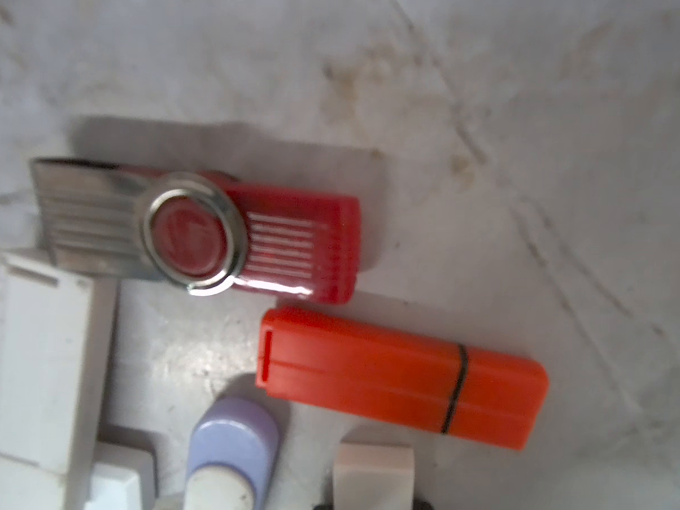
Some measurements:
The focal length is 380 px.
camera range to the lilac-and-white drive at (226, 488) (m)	0.083
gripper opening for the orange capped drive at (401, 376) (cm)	1.7
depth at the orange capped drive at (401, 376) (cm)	7.2
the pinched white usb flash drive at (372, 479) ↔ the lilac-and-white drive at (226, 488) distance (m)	0.032
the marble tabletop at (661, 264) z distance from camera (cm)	6.9
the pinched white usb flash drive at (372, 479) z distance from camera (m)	0.084
